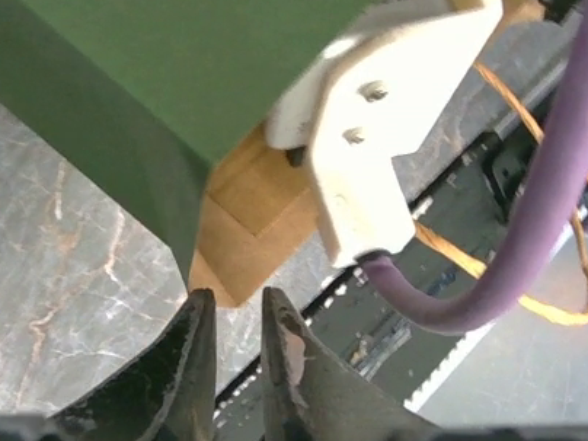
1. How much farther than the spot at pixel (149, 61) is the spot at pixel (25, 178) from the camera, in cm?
21.9 centimetres
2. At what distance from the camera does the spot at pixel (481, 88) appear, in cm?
46.8 centimetres
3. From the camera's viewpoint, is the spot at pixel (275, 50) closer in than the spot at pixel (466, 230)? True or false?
true
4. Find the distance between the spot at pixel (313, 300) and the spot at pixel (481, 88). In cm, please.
20.0 centimetres
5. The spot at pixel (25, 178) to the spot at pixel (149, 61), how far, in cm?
24.7 centimetres
